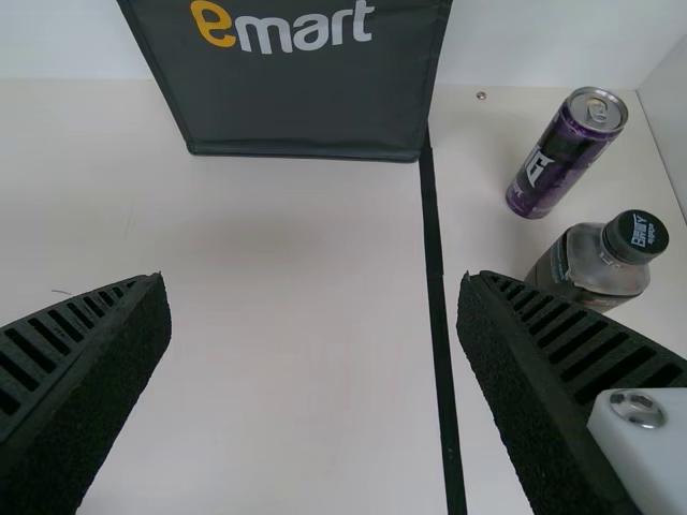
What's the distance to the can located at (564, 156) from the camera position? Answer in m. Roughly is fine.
around 0.40 m
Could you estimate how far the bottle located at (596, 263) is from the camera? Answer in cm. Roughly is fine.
around 33 cm
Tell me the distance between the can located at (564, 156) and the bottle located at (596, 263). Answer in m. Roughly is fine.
around 0.12 m
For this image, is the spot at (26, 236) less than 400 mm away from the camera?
no
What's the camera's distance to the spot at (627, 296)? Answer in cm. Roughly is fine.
around 34 cm
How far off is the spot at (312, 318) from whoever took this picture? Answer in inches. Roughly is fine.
around 18 in
